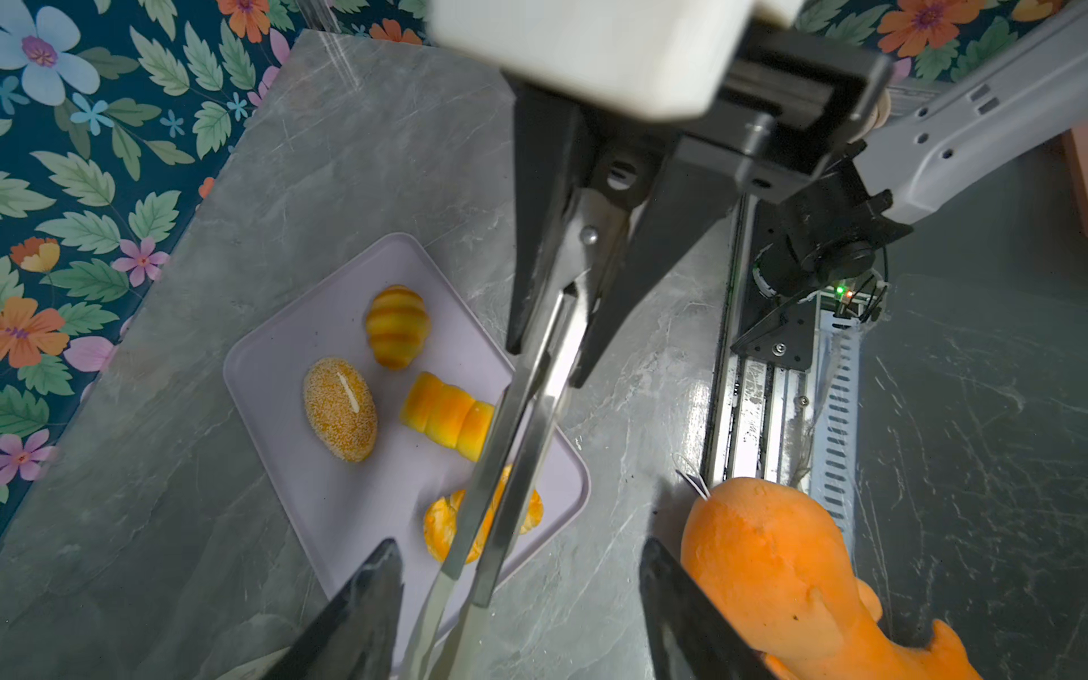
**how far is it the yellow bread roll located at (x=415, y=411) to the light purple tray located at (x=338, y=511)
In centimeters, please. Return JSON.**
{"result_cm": 14.6}

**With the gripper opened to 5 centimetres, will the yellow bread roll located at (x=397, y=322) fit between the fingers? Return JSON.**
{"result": false}

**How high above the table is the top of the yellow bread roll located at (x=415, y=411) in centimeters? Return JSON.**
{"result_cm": 7.2}

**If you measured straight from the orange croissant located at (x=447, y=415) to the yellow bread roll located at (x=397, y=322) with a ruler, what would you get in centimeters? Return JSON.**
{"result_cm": 12.0}

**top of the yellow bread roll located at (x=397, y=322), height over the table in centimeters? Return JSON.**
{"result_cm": 5.1}

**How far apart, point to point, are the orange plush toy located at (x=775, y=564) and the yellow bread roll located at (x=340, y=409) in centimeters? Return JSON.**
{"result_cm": 38.6}

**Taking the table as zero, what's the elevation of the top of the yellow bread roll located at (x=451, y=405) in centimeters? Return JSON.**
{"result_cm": 7.4}

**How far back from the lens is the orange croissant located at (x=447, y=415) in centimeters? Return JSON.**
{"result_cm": 34.4}

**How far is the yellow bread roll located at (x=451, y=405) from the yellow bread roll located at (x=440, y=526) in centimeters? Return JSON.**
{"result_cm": 10.2}

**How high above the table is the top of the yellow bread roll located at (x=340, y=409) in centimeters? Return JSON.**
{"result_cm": 5.4}

